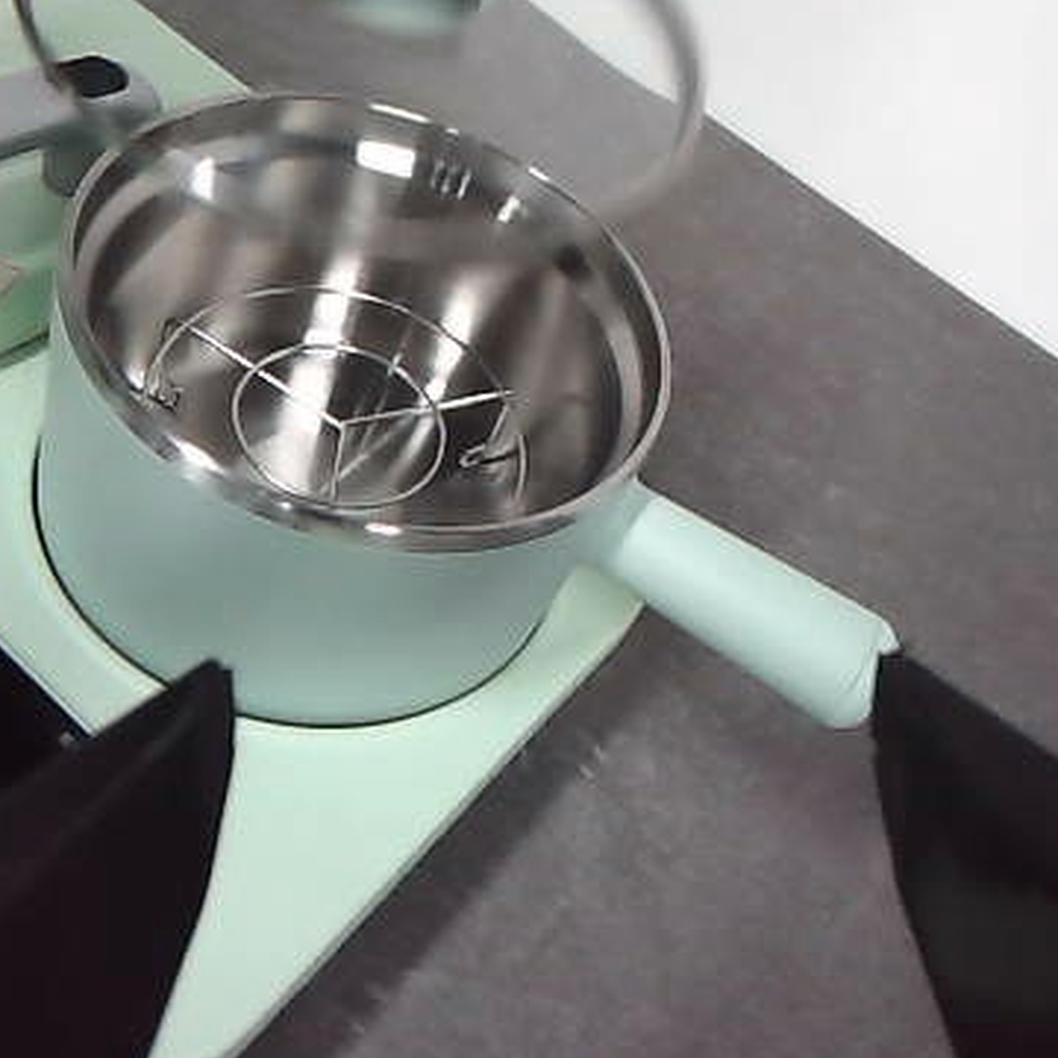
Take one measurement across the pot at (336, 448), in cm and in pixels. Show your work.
Real size ≈ 15.4 cm
Edge pixels: (463, 693), (466, 137)
Size in the image = sqrt((466 - 463)^2 + (693 - 137)^2) = 556 px
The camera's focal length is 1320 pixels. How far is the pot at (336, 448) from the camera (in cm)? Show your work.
Depth = focal length * real size / size in the image = 1320 * 15.4 / 556 = 36.6 cm
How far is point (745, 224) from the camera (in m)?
0.666
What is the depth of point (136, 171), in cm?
32.8
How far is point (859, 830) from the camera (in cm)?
44.2
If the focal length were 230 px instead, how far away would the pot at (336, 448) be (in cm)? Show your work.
Depth = focal length * real size / size in the image = 230 * 15.4 / 556 = 6.4 cm
